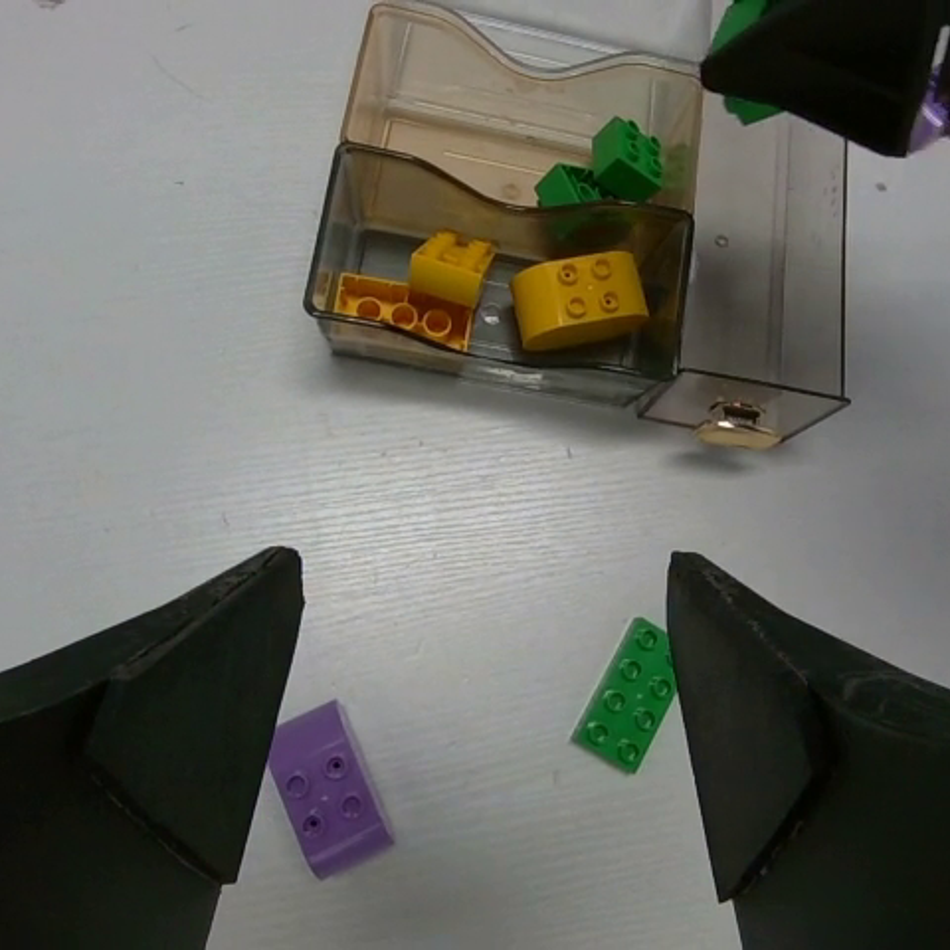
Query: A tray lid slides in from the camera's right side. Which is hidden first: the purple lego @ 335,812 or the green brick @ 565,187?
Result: The green brick
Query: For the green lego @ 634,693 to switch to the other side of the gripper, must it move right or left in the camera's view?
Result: Left
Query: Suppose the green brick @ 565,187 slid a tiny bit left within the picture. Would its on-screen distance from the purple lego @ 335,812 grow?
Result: No
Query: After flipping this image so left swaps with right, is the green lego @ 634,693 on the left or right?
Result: Left
